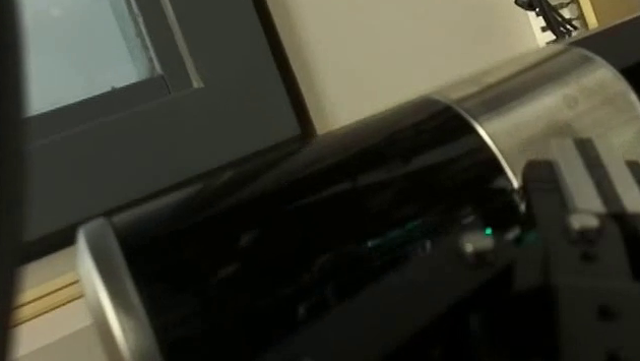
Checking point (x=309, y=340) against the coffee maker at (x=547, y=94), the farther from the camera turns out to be the coffee maker at (x=547, y=94).
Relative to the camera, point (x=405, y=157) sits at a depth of 0.159 m.
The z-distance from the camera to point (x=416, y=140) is 0.162 m.
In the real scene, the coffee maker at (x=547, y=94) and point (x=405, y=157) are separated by 0.037 m, point to point.
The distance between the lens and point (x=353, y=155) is 0.163 m.
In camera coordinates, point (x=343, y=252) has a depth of 0.151 m.
